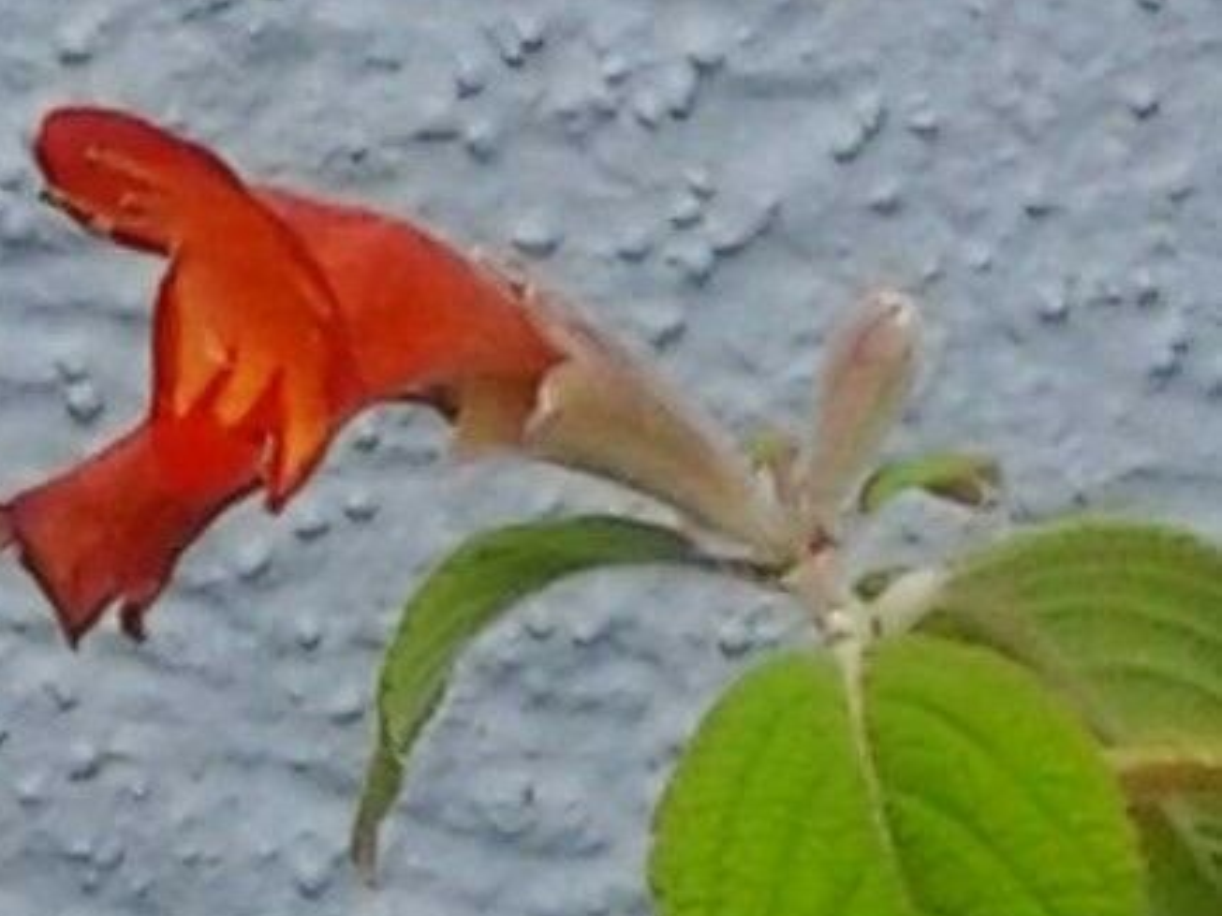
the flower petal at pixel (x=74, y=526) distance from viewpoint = 0.299 metres
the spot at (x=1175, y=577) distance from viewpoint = 0.315 metres
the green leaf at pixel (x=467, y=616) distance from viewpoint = 0.316 metres
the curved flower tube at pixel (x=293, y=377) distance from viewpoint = 0.304 metres
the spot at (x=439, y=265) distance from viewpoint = 0.310 metres
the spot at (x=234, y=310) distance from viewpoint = 0.305 metres
